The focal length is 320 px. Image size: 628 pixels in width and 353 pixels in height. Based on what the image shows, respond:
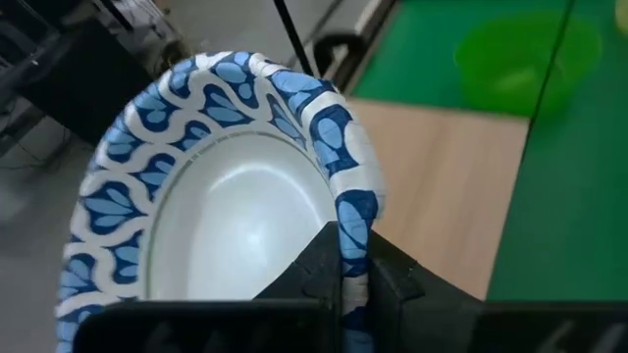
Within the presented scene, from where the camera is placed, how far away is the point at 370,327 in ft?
0.253

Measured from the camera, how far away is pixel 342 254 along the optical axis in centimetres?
8.3

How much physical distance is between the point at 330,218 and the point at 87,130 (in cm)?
252.5

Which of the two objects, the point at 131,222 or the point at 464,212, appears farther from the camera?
the point at 464,212

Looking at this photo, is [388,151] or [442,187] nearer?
[442,187]

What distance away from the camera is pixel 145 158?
0.546 feet

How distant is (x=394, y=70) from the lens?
40.2 centimetres

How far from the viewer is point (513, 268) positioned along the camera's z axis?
239 mm

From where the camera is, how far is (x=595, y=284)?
0.712 ft

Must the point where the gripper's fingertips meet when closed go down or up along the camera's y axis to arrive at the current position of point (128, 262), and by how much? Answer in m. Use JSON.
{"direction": "down", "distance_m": 0.025}

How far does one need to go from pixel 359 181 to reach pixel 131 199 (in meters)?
0.139

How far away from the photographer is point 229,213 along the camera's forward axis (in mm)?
165

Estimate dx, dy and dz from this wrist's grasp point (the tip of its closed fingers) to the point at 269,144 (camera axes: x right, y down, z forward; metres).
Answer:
(-0.033, -0.036, 0.042)

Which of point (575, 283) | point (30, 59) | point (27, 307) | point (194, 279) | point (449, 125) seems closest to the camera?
point (194, 279)

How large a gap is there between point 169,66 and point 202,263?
2.760 metres

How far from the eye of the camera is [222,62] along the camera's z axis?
129 mm

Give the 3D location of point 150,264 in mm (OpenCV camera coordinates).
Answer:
(-92, 47, 174)

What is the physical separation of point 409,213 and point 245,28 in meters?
2.643

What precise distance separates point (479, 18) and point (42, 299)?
214.4 centimetres

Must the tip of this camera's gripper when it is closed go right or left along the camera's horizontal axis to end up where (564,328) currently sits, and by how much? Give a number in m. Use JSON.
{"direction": "right", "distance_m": 0.018}

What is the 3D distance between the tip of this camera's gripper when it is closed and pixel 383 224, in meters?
0.141

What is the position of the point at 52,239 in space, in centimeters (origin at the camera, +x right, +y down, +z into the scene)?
(-153.5, 34.8, 182.5)

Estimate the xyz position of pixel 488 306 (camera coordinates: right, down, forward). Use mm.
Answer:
(19, 14, 35)

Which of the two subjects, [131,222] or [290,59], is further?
[290,59]

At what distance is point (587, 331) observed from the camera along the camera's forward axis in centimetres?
3.6

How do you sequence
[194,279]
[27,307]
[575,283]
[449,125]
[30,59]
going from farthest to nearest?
1. [30,59]
2. [27,307]
3. [449,125]
4. [575,283]
5. [194,279]

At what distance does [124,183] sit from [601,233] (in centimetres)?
32.2
